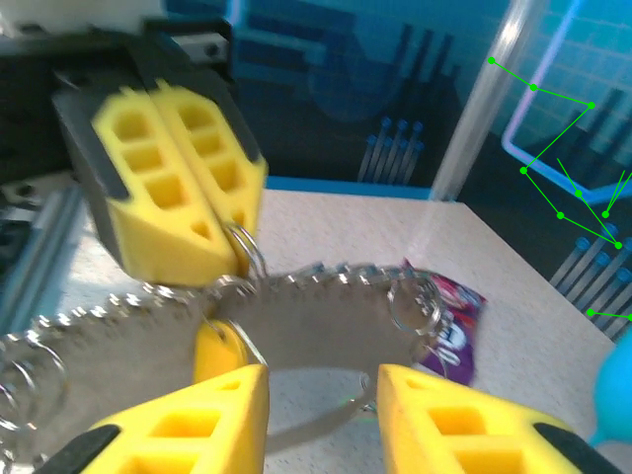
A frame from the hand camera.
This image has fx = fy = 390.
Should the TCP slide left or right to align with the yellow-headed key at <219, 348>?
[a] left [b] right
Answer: [a] left
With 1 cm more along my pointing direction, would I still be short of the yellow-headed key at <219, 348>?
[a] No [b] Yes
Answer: [b] Yes
